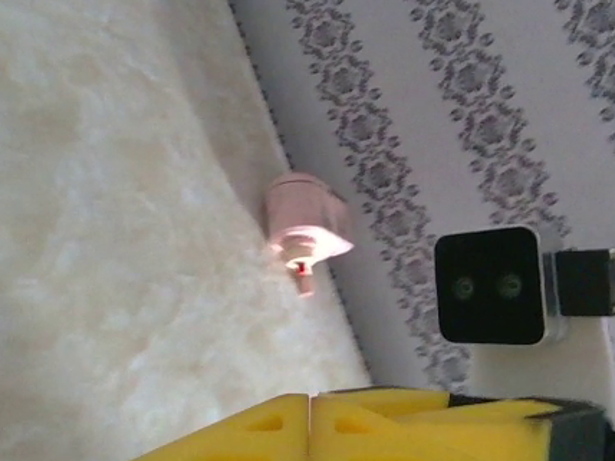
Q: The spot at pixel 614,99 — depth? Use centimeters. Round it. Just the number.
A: 54
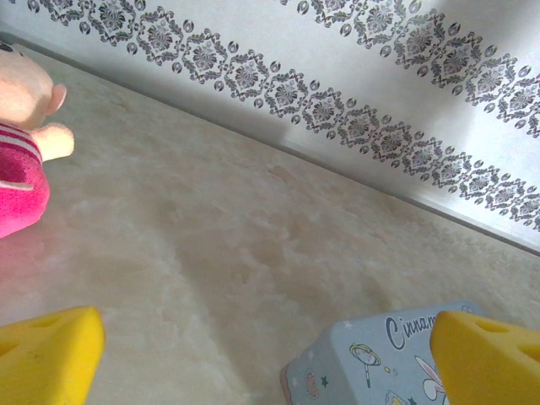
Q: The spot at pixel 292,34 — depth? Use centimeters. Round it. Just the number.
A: 41
